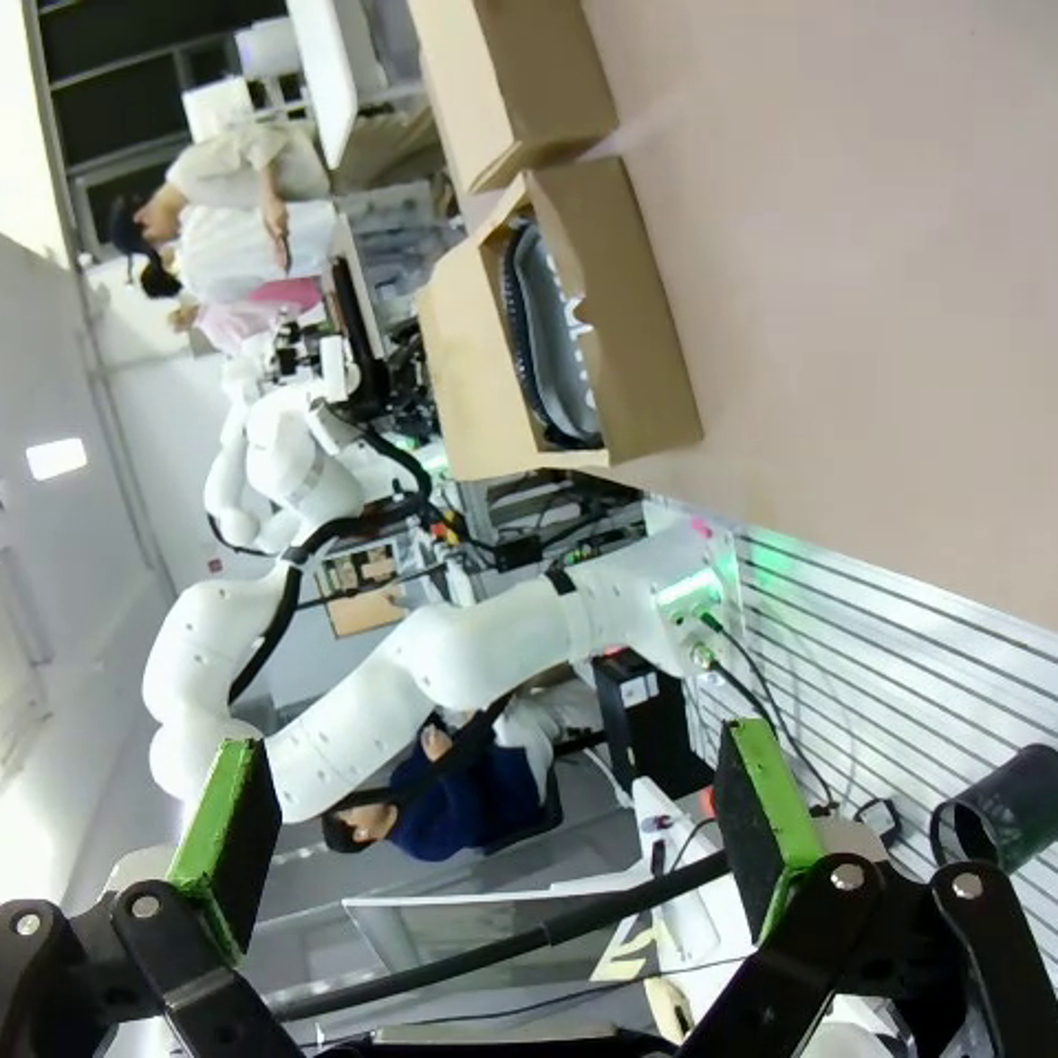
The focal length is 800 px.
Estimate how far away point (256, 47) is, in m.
4.356
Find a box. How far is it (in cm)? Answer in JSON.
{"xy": [585, 203], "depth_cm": 57.9}
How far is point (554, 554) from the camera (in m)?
2.909
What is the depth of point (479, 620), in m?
0.900
